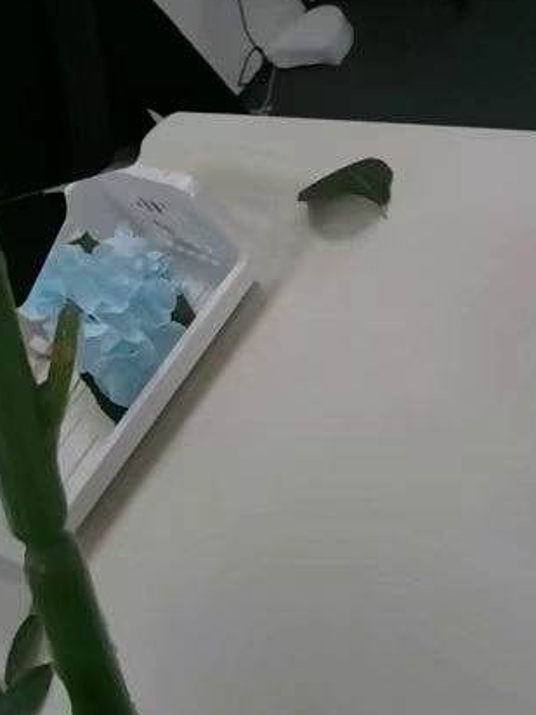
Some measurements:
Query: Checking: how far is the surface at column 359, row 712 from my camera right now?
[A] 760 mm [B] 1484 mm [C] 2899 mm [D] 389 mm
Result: D
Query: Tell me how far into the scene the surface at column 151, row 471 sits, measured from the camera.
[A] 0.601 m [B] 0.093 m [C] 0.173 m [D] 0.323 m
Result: A
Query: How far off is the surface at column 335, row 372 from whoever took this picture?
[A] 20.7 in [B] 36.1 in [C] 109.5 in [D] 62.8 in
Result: A
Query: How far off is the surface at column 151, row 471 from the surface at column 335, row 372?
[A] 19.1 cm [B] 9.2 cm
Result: A
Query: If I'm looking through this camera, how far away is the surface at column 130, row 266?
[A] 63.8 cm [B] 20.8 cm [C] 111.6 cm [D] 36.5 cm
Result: A
